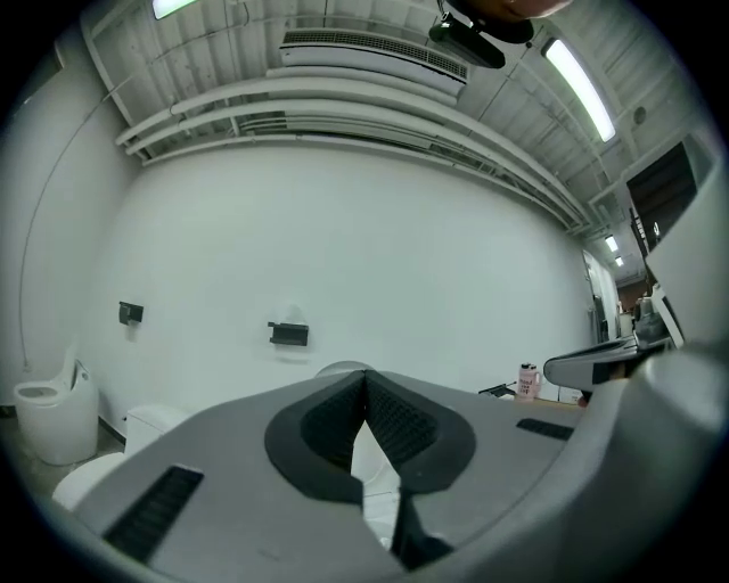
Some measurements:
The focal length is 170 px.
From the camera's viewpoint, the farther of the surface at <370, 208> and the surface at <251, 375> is the surface at <370, 208>.
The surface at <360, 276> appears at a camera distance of 90 cm.
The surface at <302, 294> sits 83 cm from the camera.
